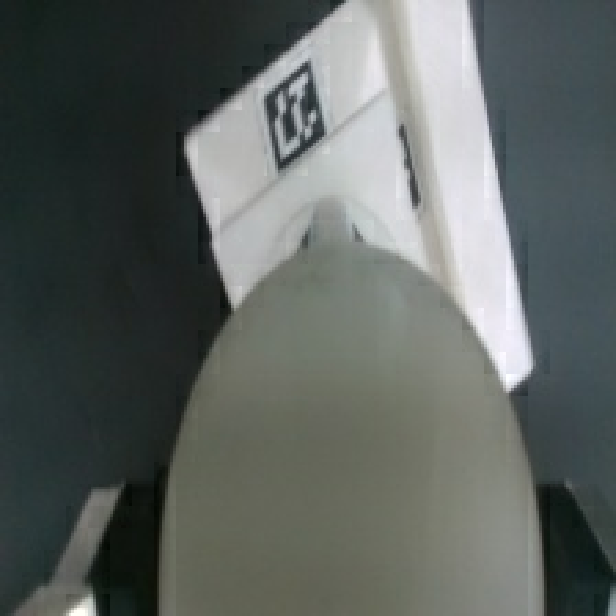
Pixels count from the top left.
Q1. I need to know: is the spot at pixel (116,48) over 40 cm from the camera? (yes/no)
A1. No

Q2. From the camera, how far is the spot at pixel (578,257)?
A2. 20.1 cm

Q3. Distance of the spot at pixel (20,474) from the lens?
A3. 20.6 cm

Q4. Guess how far the spot at pixel (292,510) is from the lens.
A4. 6.7 cm

Q5. Please tell me the depth of the spot at pixel (416,130) as seen from the camera.
A5. 17.0 cm

